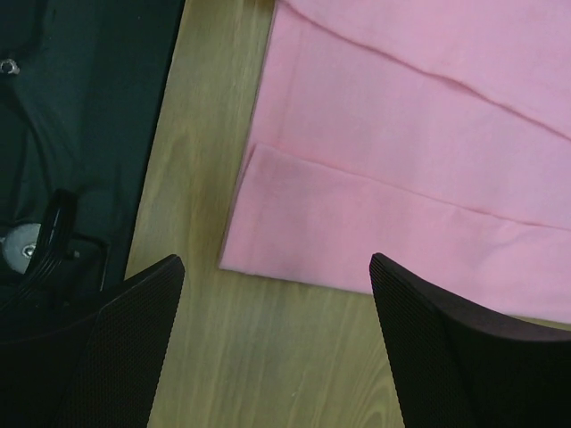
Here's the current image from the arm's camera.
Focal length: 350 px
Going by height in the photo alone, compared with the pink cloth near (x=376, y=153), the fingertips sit lower.
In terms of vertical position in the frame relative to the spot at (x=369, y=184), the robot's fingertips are further down.
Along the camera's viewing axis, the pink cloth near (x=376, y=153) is 232 mm out.
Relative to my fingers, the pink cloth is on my right.
